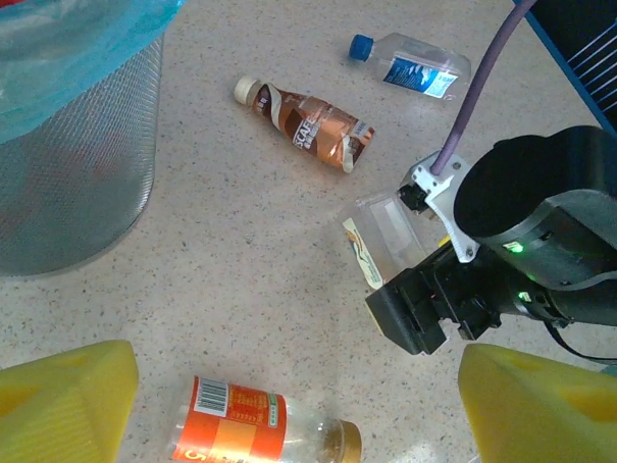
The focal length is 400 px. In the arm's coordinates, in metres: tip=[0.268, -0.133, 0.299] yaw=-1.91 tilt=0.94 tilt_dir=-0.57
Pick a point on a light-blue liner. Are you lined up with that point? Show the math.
Light-blue liner: at (88, 26)
Where the gripper would land, going straight down: (202, 388)
Error right in the picture ≈ -0.069 m
Error up in the picture ≈ 0.102 m
Picture right, in the arm's axes = (cos(yaw), sin(yaw)) = (cos(-1.91), sin(-1.91)) = (-0.333, -0.943)
Picture up, in the arm's axes = (-sin(yaw), cos(yaw)) = (0.943, -0.333)
Move = error right * picture right + error up * picture up = -0.069 * (-0.333, -0.943) + 0.102 * (0.943, -0.333) = (0.119, 0.031) m
Target = tip + move = (0.268, -0.133) + (0.119, 0.031) = (0.387, -0.102) m
Length of the move = sqrt(0.119^2 + 0.031^2) = 0.123 m
Lined up (within 0.02 m)? 0.123 >= 0.02, so no
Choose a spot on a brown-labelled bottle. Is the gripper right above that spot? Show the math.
Brown-labelled bottle: at (311, 125)
Where the gripper would land, going straight down: (202, 388)
Error right in the picture ≈ 0.088 m
Error up in the picture ≈ 0.261 m
Picture right, in the arm's axes = (cos(yaw), sin(yaw)) = (cos(-1.91), sin(-1.91)) = (-0.333, -0.943)
Picture up, in the arm's axes = (-sin(yaw), cos(yaw)) = (0.943, -0.333)
Move = error right * picture right + error up * picture up = 0.088 * (-0.333, -0.943) + 0.261 * (0.943, -0.333) = (0.217, -0.170) m
Target = tip + move = (0.268, -0.133) + (0.217, -0.170) = (0.485, -0.303) m
Length of the move = sqrt(0.217^2 + (-0.170)^2) = 0.276 m
Lined up (within 0.02 m)? 0.276 >= 0.02, so no
